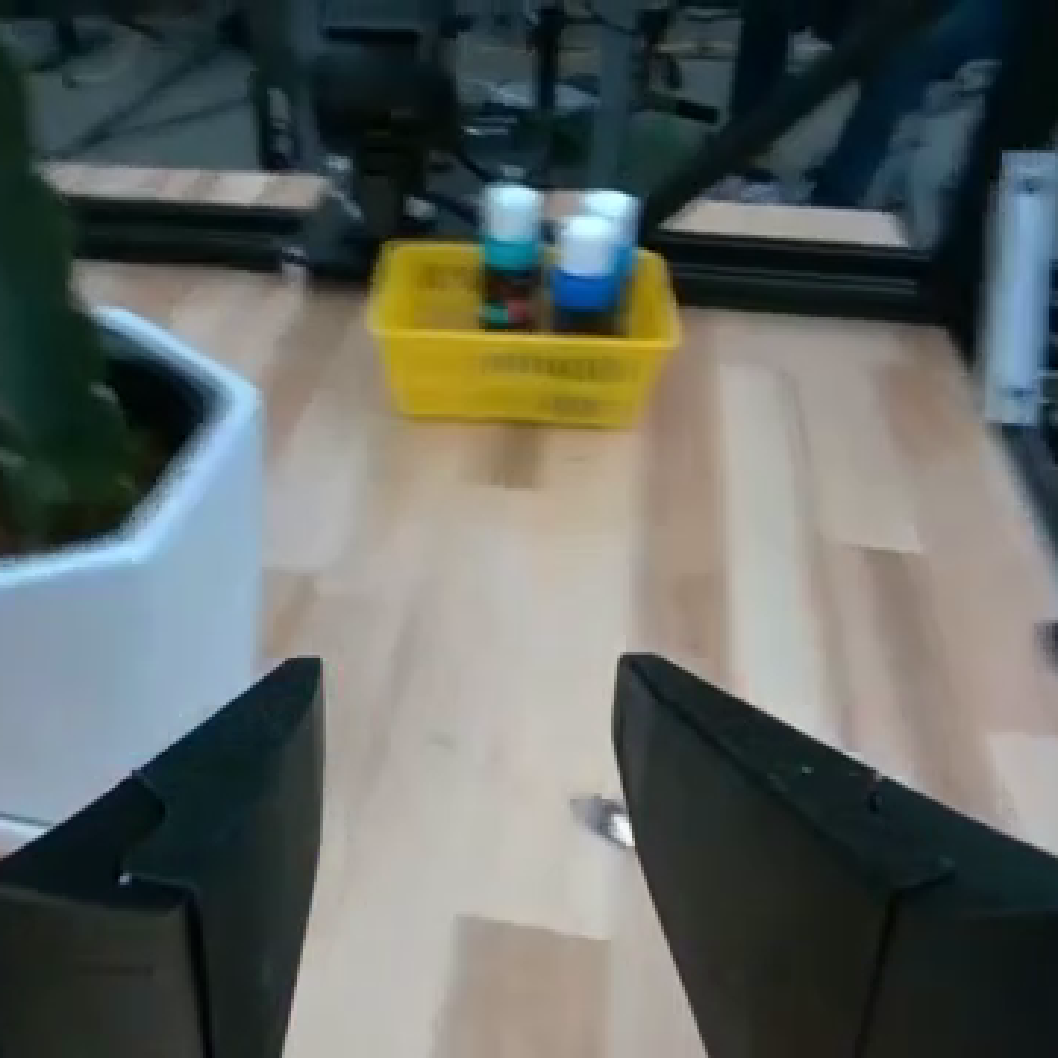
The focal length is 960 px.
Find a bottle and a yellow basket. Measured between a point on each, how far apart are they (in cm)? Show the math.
Bottle: pixel (583, 280), depth ≈ 47.1 cm
Yellow basket: pixel (465, 371), depth ≈ 49.1 cm
Difference in the image plane ≈ 7.1 cm
Depth difference = 49.1 − 47.1 = 2.0 cm
Total distance = √(difference in the image plane² + depth difference²) = √(7.1² + 2.0²) = 7.4 cm
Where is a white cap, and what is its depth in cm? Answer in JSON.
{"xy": [512, 204], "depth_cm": 49.4}
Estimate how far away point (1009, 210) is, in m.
0.521
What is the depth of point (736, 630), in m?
0.394
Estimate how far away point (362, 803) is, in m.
0.334
